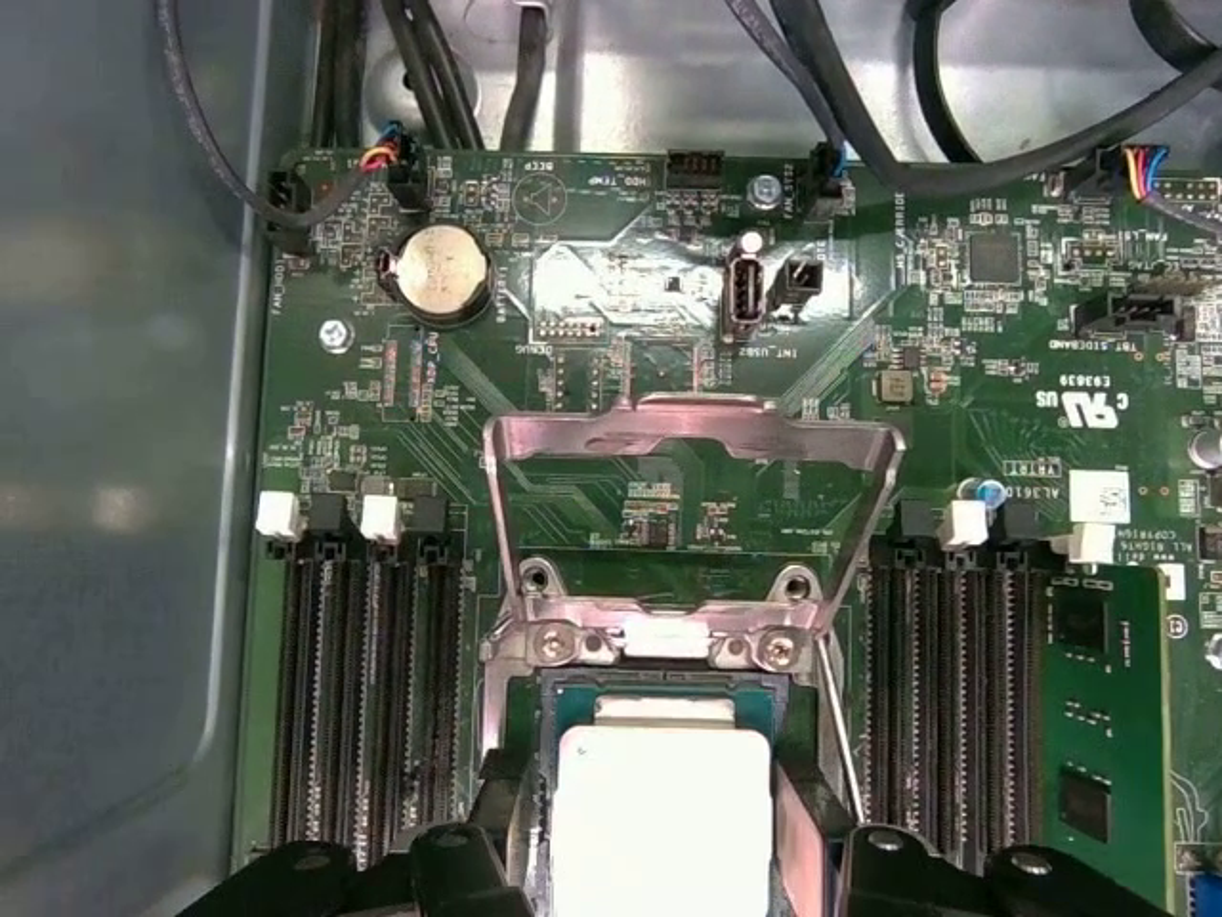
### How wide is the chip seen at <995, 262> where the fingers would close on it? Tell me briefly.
Just about 0.4 in.

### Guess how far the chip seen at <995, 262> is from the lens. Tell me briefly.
Estimated at 6.6 in.

